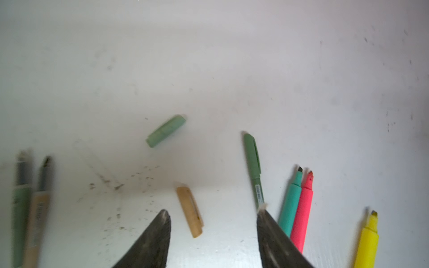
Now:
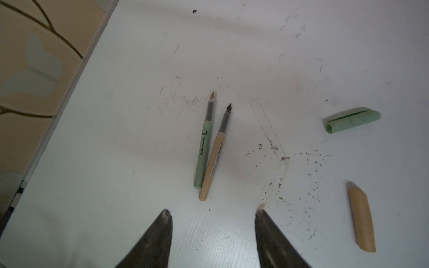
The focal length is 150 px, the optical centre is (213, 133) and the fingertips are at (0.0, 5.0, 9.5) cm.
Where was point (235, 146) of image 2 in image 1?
[65, 197]
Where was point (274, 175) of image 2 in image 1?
[112, 208]
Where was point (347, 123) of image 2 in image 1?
[160, 135]
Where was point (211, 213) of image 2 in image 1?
out of view
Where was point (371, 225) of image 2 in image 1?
[196, 212]
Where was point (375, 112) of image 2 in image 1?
[180, 117]
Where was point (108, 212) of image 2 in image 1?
out of view
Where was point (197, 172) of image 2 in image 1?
[15, 250]
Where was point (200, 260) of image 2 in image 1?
out of view
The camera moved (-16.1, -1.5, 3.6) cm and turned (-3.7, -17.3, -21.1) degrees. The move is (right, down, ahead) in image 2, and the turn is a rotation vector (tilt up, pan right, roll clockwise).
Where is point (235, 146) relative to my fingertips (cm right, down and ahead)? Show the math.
In image 1: (65, 197)
Lens distortion: small
Without the rotation = (65, 197) rotated by (3.7, 17.3, 21.1) degrees = (128, 137)
Parallax in x = 128 - 235 = -107 px
Pixels from centre = 128 - 213 = -85 px
Depth = (focal length × move right - pixels from centre × move ahead) / parallax = (150 × (-16.1) - (-85) × 3.6) / (-107) = (-2415 - (-306)) / (-107) = -2109 / (-107) = 19.7 cm
Right of the camera = (x - centre x) × depth / focal length = (235 - 213) × 19.7 / 150 = 2.9 cm
Down from the camera = (y - centre y) × depth / focal length = (146 - 133) × 19.7 / 150 = 1.7 cm
From the fingertips = (right, down, depth) - fingertips = (2.9, 1.7, 19.7) - (0.0, 5.0, 9.5) = (2.9, -3.3, 10.2) cm
Between the fingers? no
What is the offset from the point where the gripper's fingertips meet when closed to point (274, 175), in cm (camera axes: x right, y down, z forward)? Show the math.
In image 1: (112, 208)
Lens distortion: small
Without the rotation = (112, 208) rotated by (3.7, 17.3, 21.1) degrees = (154, 160)
Parallax in x = 154 - 274 = -120 px
Pixels from centre = 154 - 213 = -59 px
Depth = (focal length × move right - pixels from centre × move ahead) / parallax = (150 × (-16.1) - (-59) × 3.6) / (-120) = (-2415 - (-212.4)) / (-120) = -2202.6 / (-120) = 18.4 cm
Right of the camera ≈ 7.5 cm
Down from the camera ≈ 4.9 cm
From the fingertips = (right, down, depth) - fingertips = (7.5, 4.9, 18.4) - (0.0, 5.0, 9.5) = (7.5, -0.1, 8.9) cm
Between the fingers? no
